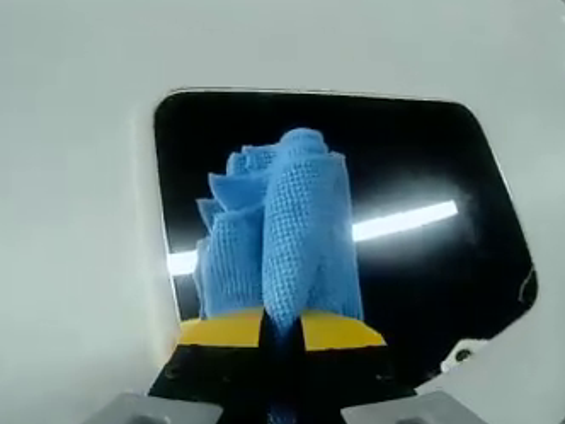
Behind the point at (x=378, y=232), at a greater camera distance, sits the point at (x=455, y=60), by 10 centimeters.
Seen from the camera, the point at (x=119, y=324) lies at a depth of 12 centimeters.
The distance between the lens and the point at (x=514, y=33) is 40 centimeters.
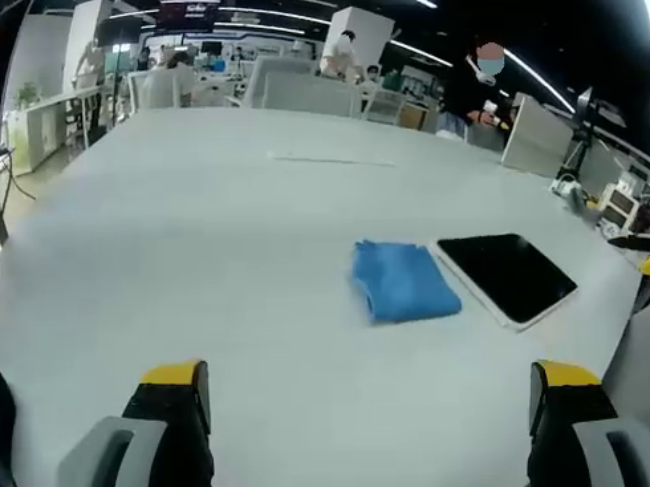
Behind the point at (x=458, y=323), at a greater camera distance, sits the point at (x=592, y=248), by 26 centimeters.
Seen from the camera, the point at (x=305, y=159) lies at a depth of 57 centimeters.
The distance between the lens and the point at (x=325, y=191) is 45 centimeters.
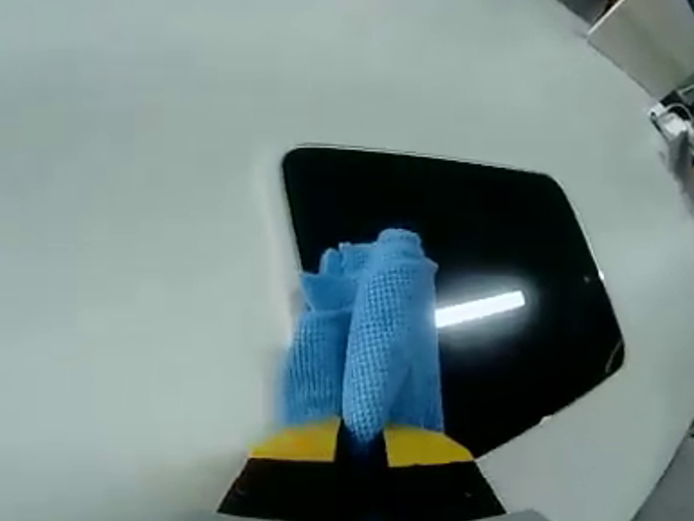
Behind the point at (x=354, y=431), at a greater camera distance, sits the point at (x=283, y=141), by 8 centimeters.
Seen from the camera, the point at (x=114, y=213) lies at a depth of 13 centimeters.
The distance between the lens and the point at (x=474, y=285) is 19 centimeters.
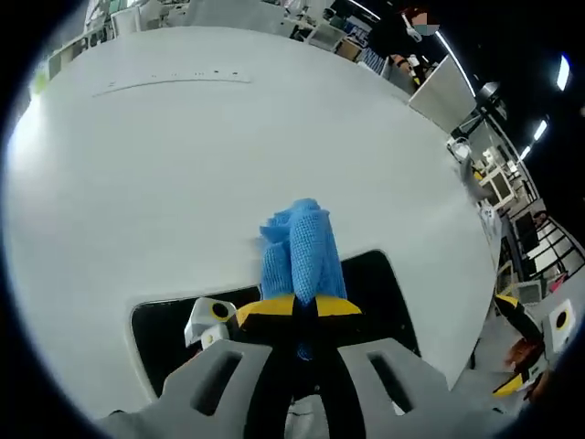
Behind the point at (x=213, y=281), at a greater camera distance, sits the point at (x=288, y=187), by 7 centimeters.
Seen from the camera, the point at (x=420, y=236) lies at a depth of 24 centimeters.
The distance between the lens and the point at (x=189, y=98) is 19 centimeters.
